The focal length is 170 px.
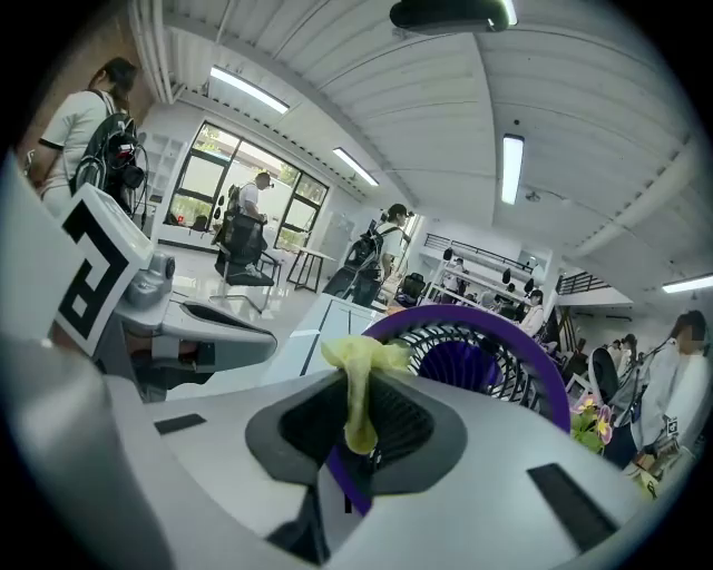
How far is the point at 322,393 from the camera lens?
0.078 metres

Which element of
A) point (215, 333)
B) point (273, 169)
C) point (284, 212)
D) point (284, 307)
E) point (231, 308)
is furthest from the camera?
point (284, 212)

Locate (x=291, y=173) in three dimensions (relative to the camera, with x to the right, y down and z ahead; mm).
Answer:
(-1655, -2766, 3421)

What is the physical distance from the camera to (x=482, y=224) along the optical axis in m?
3.005

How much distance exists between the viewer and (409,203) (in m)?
3.678

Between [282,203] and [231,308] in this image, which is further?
[282,203]

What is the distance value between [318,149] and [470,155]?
9.762 ft

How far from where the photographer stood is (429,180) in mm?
2695

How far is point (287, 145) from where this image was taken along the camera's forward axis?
111.92 inches

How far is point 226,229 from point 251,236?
280 millimetres

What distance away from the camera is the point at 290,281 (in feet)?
10.629

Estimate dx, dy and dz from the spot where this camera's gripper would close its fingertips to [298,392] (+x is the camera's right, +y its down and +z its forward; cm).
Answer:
(-2.5, 0.1, -3.2)

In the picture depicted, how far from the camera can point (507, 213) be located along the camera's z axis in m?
2.343

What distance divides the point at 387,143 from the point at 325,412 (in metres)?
3.173

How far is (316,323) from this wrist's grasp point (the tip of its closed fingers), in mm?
332

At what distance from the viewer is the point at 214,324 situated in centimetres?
10.7

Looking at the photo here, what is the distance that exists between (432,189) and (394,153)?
1111 mm

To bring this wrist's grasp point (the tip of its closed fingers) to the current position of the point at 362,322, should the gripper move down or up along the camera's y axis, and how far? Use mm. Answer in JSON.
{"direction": "down", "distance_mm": 62}

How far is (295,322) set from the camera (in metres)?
2.008

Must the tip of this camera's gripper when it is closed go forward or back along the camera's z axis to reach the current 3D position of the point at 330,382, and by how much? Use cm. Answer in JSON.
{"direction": "back", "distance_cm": 2.1}

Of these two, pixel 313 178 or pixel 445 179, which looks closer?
pixel 445 179

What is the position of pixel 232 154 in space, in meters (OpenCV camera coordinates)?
(-2.641, -2.766, 2.412)

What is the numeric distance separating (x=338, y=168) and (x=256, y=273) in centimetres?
355.7

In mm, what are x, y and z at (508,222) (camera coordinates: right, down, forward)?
(2960, -1309, 2570)

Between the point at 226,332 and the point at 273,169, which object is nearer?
the point at 226,332

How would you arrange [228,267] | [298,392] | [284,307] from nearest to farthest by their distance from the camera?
1. [298,392]
2. [228,267]
3. [284,307]

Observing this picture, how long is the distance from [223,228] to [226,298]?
0.839 metres
